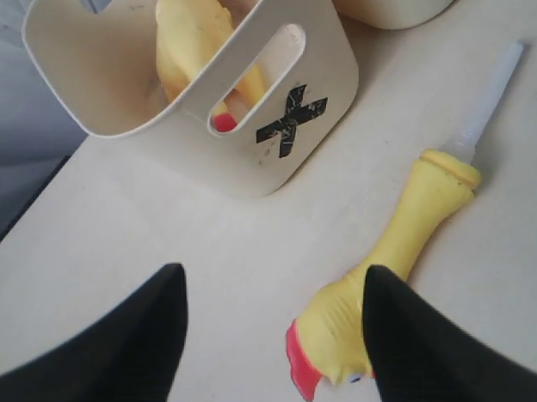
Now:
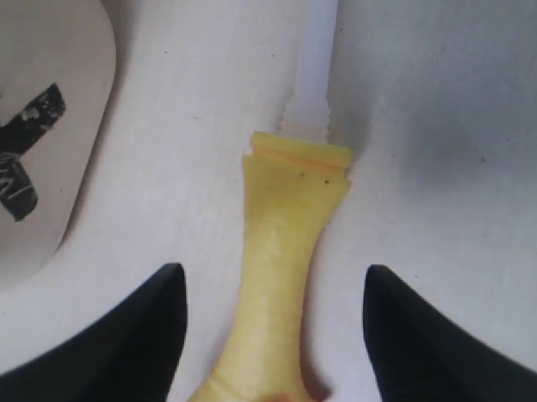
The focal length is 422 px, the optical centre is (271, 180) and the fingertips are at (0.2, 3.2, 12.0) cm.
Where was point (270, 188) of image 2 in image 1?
[424, 177]
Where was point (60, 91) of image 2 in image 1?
[326, 103]
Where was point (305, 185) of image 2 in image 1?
[446, 181]
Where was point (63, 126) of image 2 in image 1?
[318, 121]
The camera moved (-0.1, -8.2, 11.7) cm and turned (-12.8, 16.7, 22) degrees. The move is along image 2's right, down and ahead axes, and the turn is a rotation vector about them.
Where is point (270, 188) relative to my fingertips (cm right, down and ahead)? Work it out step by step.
Match in image 1: (424, 177)
Lens distortion: small
Corrected for the turn = (424, 177) rotated by (12.8, -16.7, -22) degrees = (271, 52)
Disparity in y = 52 - 188 = -136 px
Pixels from centre = 52 - 180 = -128 px
Depth = (focal length × move down - pixels from centre × move ahead) / disparity = (422 × (-8.2) - (-128) × 11.7) / (-136) = (-3460.4 - (-1497.6)) / (-136) = -1962.8 / (-136) = 14.4 cm
Right of the camera = (x - centre x) × depth / focal length = (270 - 271) × 14.4 / 422 = 0.0 cm
Down from the camera = (y - centre y) × depth / focal length = (188 - 180) × 14.4 / 422 = 0.3 cm
From the fingertips = (right, down, depth) - fingertips = (0.0, 0.3, 14.4) - (0.2, 3.2, 12.0) = (-0.2, -2.9, 2.4) cm
Between the fingers? no
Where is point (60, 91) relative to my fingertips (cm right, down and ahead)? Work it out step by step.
Match in image 1: (326, 103)
Lens distortion: small
Corrected for the turn = (326, 103) rotated by (12.8, -16.7, -22) degrees = (149, 7)
Disparity in x = 149 - 60 = 89 px
Pixels from centre = 149 - 271 = -122 px
Depth = (focal length × move right - pixels from centre × move ahead) / disparity = (422 × (-0.1) - (-122) × 11.7) / 89 = (-42.2 - (-1427.4)) / 89 = 1385.2 / 89 = 15.6 cm
Right of the camera = (x - centre x) × depth / focal length = (60 - 271) × 15.6 / 422 = -7.8 cm
Down from the camera = (y - centre y) × depth / focal length = (91 - 180) × 15.6 / 422 = -3.3 cm
From the fingertips = (right, down, depth) - fingertips = (-7.8, -3.3, 15.6) - (0.2, 3.2, 12.0) = (-8.0, -6.5, 3.6) cm
Between the fingers? no
